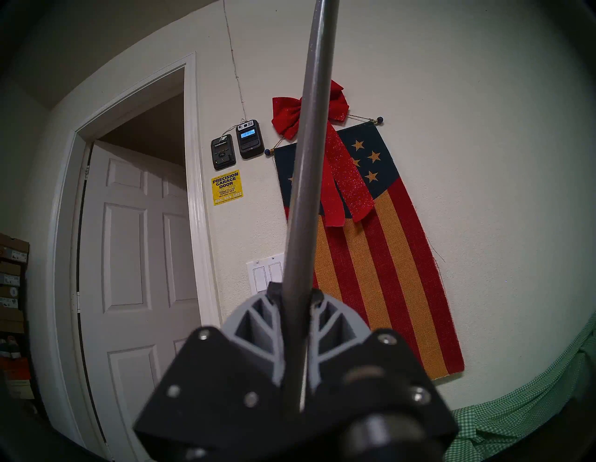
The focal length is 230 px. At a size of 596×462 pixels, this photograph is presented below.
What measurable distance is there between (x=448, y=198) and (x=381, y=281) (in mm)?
83

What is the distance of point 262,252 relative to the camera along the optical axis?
18.4cm

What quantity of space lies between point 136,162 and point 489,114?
412 millimetres

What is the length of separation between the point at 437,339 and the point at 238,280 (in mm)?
151

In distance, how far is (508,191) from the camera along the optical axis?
0.155 metres

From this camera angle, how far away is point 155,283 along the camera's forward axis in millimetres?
239

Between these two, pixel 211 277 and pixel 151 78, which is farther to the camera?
pixel 151 78

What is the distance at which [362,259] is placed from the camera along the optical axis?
16.2 cm

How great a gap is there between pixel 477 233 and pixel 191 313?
29.3 centimetres

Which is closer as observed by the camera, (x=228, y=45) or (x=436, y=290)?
(x=436, y=290)

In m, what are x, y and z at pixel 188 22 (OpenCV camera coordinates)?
(-0.183, -0.352, 0.311)

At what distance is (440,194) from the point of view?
16.6 cm

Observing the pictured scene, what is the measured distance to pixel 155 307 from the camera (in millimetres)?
227

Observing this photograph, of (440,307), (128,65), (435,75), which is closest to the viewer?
(440,307)

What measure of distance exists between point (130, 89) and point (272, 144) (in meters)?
0.230

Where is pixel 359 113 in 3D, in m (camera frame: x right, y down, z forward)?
(0.057, -0.106, 0.199)

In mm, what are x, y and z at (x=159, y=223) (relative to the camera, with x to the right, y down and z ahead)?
(-173, -8, 273)

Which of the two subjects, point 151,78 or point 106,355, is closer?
point 106,355

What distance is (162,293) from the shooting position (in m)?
0.239

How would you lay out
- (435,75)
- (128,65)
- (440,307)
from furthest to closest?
(128,65) > (435,75) > (440,307)

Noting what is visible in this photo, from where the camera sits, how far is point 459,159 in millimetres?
170

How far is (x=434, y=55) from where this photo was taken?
20.4 centimetres

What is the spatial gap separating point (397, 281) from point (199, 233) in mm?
166
